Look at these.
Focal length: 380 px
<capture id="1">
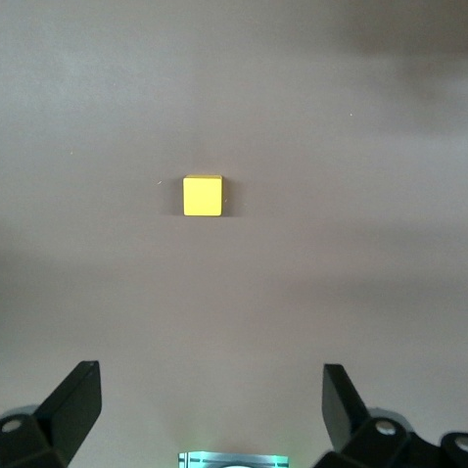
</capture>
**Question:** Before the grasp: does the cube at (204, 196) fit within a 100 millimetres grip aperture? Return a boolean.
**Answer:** true

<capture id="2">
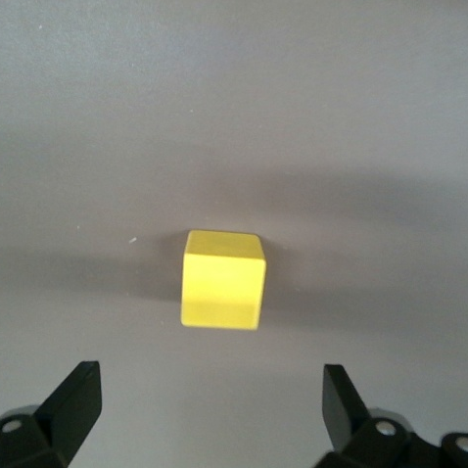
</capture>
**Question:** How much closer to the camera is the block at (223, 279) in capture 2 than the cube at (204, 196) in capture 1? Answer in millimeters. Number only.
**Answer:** 270

